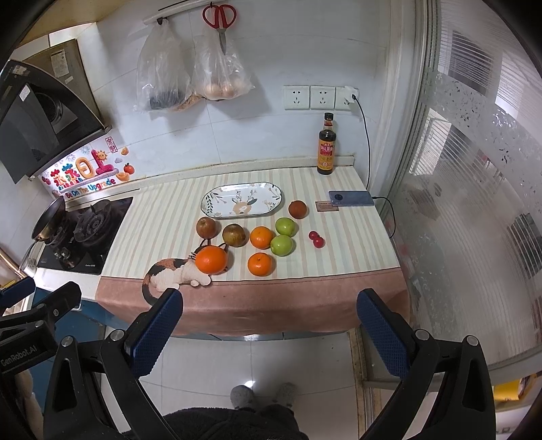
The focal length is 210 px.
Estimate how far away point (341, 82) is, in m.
0.543
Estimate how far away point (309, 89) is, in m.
0.573
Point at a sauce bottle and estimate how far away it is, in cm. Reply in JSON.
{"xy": [327, 145], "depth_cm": 67.9}
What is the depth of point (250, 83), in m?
0.492
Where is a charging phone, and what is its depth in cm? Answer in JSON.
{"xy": [350, 198], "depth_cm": 68.6}
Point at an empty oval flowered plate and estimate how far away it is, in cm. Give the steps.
Position in the image: (216, 206)
Edges: (200, 204), (283, 197)
Size in pixels = √((283 - 200)² + (204 - 197)²) = 83 px
Physical size ≈ 28.5 cm
Distance = focal length × physical size / size in pixels = 210 × 28.5 / 83 = 72.1 cm
